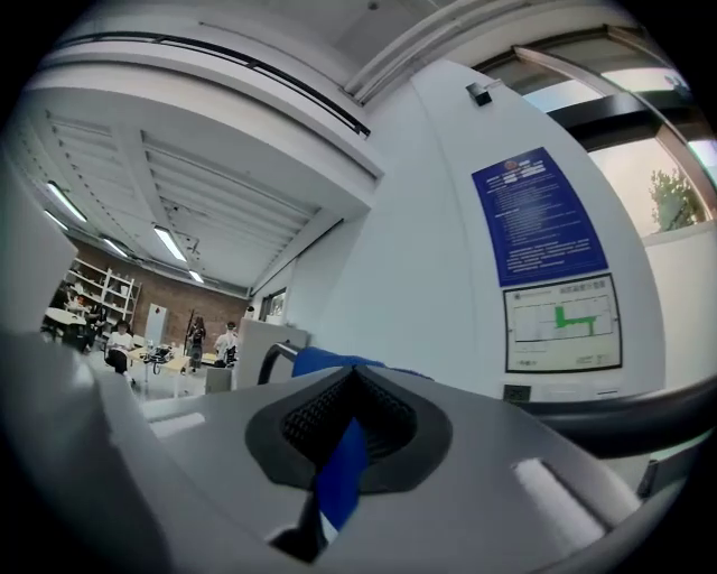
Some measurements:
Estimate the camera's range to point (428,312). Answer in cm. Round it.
Looks like 53 cm.
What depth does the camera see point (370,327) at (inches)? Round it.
It's roughly 28 in from the lens.
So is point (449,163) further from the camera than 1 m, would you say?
nope
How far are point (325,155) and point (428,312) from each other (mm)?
About 983 mm apart.
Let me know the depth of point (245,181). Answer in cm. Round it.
Approximately 108 cm.
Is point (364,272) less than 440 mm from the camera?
nope
